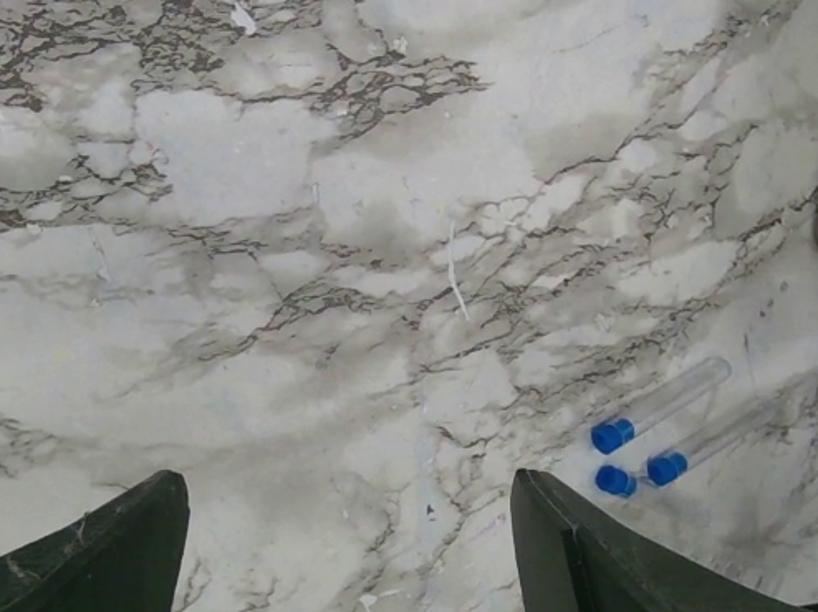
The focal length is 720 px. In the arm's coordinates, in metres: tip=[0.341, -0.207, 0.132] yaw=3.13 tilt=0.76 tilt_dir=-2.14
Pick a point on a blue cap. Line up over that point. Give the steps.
Blue cap: at (611, 435)
Spot straight below the gripper: (214, 377)
Error right in the image ~ 0.179 m
Error up in the image ~ -0.043 m
Image right, in the arm's axes = (cos(yaw), sin(yaw)) = (cos(3.13), sin(3.13)) = (-1.000, 0.012)
Image up, in the arm's axes = (-sin(yaw), cos(yaw)) = (-0.012, -1.000)
Move = error right * image right + error up * image up = 0.179 * (-1.000, 0.012) + (-0.043) * (-0.012, -1.000) = (-0.178, 0.045) m
Target = tip + move = (0.341, -0.207) + (-0.178, 0.045) = (0.163, -0.162) m
Length of the move = sqrt((-0.178)**2 + 0.045**2) = 0.184 m
Already lined up (within 0.02 m)? 0.184 >= 0.02, so no
